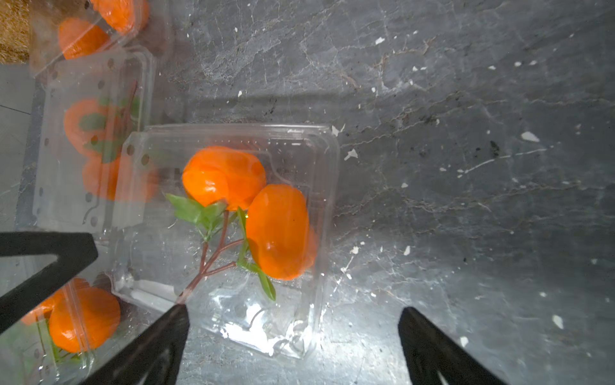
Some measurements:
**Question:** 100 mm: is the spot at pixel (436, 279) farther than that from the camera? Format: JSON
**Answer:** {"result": true}

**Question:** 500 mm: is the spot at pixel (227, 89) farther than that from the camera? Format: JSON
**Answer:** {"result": false}

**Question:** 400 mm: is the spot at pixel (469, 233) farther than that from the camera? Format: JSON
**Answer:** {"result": false}

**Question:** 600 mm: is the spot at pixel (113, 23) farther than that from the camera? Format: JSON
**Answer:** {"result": false}

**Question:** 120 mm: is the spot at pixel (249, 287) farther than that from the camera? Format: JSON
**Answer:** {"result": true}

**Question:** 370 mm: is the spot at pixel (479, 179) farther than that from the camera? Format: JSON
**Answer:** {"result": false}

